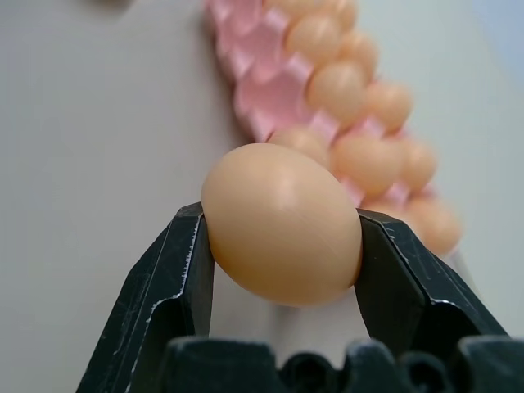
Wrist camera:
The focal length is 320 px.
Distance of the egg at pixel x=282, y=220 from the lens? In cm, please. Around 7.7 cm.
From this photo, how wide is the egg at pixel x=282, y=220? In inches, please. I'd say 1.5 in.
